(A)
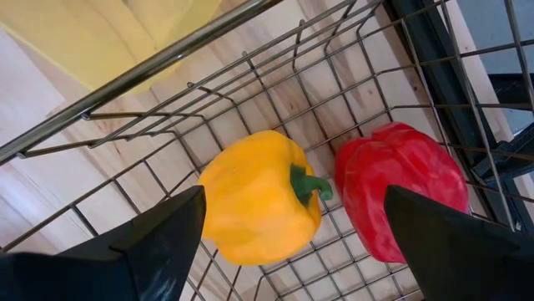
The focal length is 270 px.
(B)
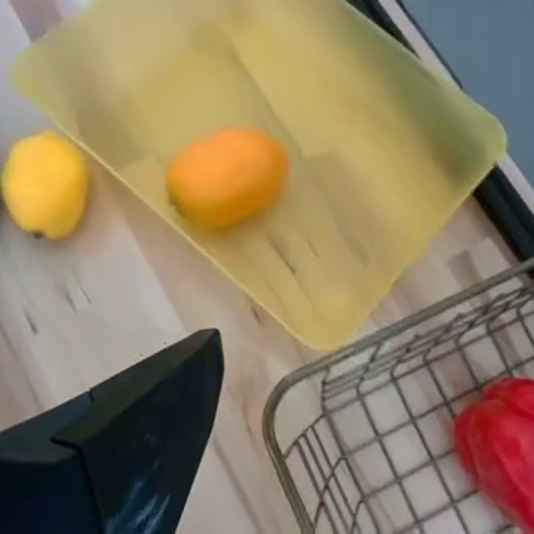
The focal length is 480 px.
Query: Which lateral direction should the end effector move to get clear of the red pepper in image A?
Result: left
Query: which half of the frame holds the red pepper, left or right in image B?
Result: right
